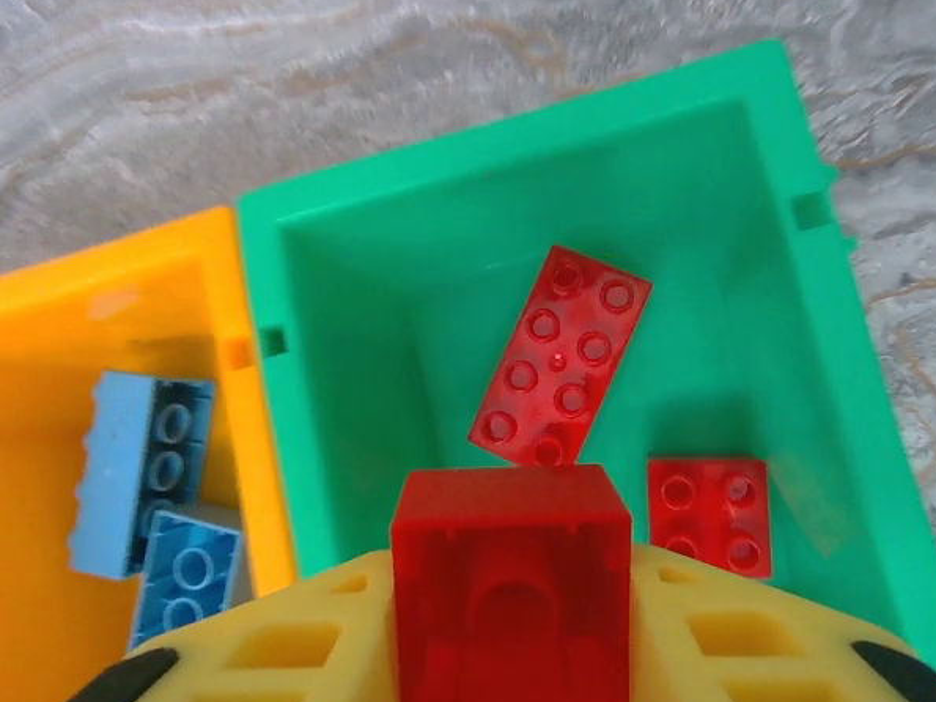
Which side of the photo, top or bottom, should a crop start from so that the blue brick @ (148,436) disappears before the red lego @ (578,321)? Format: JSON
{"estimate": "bottom"}
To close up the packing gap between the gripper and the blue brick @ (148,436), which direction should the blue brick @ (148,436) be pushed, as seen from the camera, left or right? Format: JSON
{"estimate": "right"}
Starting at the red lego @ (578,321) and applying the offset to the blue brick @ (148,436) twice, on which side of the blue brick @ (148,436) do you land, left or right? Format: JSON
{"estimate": "left"}
